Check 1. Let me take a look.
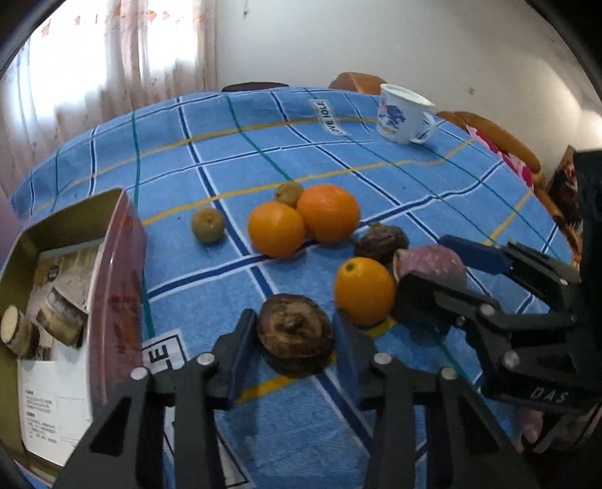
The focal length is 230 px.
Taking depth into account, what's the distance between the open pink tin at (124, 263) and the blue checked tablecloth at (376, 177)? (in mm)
251mm

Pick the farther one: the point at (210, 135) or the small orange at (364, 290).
the point at (210, 135)

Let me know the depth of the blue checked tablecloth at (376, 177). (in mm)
237mm

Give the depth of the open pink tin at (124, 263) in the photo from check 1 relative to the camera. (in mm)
113mm

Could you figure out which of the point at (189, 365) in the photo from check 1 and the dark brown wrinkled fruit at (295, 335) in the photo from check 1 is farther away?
the dark brown wrinkled fruit at (295, 335) in the photo from check 1

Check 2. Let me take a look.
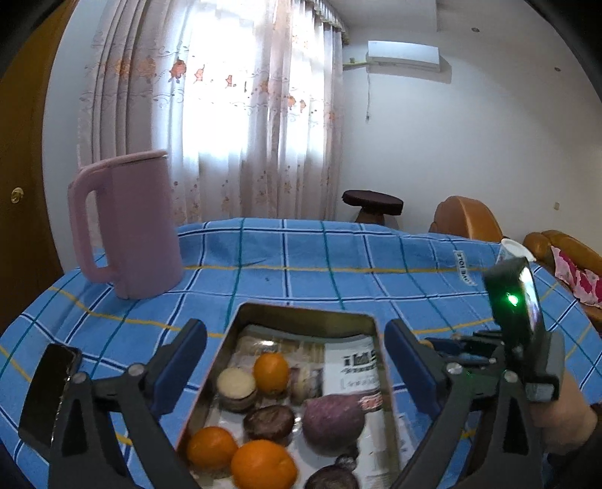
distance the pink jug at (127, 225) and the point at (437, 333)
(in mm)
447mm

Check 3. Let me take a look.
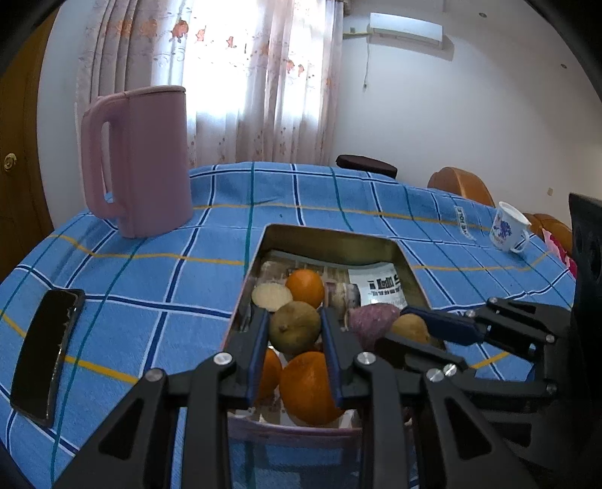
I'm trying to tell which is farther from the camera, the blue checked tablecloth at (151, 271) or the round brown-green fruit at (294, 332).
the blue checked tablecloth

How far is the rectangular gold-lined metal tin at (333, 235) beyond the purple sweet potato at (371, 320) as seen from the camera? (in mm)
102mm

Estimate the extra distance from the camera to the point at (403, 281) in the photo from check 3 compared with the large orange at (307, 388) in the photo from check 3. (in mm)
110mm

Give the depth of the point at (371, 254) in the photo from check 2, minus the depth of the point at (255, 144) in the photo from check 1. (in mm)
138mm

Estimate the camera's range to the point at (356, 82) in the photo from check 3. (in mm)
1905mm

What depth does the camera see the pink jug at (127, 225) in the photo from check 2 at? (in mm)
250mm

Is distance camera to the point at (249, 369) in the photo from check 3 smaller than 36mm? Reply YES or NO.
NO

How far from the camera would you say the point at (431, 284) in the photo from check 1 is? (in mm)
93mm

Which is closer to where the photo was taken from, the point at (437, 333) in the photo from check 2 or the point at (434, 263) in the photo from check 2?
the point at (437, 333) in the photo from check 2

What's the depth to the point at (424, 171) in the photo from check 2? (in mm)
2049mm

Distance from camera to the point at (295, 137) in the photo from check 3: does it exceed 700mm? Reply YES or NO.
YES

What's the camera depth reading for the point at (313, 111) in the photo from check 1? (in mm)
330mm

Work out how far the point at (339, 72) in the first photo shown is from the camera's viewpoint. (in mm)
1716mm

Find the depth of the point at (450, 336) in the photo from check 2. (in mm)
250mm

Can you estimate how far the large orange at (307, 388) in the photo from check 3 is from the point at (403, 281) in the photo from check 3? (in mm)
158mm

